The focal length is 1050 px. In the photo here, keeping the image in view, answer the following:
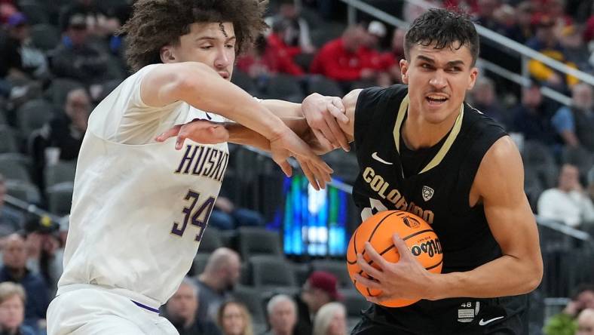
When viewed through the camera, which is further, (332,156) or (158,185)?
(332,156)

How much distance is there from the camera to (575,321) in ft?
32.4

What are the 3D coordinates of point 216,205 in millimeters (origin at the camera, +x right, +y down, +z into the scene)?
(-834, 395, 10945)

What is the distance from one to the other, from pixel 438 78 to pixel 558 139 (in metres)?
10.8

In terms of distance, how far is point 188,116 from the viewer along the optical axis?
15.8ft

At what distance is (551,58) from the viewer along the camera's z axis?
16.3 metres

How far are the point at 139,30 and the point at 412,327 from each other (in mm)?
1920

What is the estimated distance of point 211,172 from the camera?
15.7 feet

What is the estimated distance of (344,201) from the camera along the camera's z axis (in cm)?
1090

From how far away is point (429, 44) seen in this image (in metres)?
4.65

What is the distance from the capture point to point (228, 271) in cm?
967

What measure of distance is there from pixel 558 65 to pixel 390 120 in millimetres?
10864

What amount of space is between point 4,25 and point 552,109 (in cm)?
778

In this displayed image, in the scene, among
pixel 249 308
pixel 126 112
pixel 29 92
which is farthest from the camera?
pixel 29 92

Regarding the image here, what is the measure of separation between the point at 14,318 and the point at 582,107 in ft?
31.1

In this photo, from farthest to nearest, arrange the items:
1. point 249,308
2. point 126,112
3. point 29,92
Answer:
1. point 29,92
2. point 249,308
3. point 126,112

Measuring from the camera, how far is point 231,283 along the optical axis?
976 centimetres

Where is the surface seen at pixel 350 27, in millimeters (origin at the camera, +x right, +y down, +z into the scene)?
(785, -2036, 15344)

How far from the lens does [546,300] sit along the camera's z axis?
11.4 metres

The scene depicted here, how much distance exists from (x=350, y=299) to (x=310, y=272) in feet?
1.82

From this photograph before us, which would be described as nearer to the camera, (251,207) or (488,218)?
(488,218)

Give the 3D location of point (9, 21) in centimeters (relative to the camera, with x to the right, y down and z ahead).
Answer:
(-371, -188, 1361)

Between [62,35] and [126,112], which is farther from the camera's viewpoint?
[62,35]
